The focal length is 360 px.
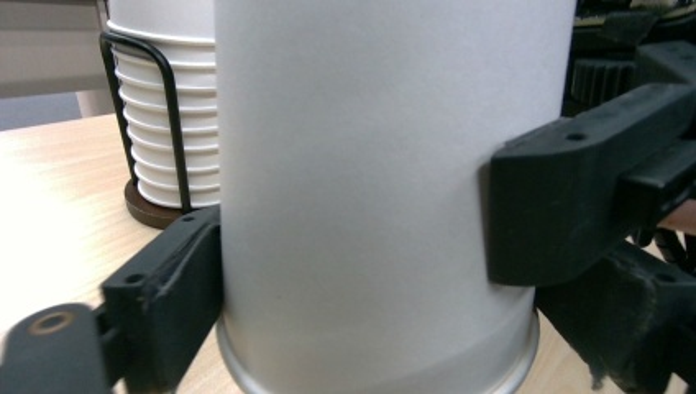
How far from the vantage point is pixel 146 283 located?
0.06 meters

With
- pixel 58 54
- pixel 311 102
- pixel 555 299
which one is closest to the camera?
pixel 311 102

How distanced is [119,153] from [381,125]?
0.39m

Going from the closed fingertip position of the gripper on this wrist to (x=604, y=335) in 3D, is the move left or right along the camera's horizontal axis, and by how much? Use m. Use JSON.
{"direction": "right", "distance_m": 0.040}

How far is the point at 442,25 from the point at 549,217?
2.8 centimetres

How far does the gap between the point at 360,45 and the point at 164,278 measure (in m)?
0.05

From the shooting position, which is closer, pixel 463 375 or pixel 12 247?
pixel 463 375

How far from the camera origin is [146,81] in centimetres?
21.9

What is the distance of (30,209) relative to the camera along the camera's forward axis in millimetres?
265

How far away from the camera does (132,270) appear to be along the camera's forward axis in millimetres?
67

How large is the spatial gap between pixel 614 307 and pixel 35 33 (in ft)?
5.45

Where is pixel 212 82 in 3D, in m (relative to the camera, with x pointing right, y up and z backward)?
(-0.087, 0.074, -0.229)

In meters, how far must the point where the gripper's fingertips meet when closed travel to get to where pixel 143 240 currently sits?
0.21

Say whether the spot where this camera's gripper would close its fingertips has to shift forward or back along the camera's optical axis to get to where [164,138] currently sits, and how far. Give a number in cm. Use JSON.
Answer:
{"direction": "forward", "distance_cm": 12.2}

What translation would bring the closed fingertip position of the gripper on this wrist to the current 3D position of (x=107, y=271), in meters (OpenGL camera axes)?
(-0.161, -0.039, -0.108)

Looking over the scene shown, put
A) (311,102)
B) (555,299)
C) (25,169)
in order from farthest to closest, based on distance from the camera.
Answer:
(25,169), (555,299), (311,102)

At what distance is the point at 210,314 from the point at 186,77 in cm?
18.3

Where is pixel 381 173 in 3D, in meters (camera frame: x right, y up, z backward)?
(0.005, 0.003, -0.050)

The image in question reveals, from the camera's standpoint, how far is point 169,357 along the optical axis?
6.7 cm

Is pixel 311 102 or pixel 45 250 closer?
pixel 311 102

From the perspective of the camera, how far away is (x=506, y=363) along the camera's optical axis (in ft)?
0.22

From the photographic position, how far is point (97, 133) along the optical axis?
0.39 metres

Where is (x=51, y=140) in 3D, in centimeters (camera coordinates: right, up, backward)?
(-30.7, 5.9, -36.6)

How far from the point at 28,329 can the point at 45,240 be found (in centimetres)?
23.6

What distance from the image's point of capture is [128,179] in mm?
316

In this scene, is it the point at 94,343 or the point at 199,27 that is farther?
the point at 199,27

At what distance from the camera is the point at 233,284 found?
0.07 m
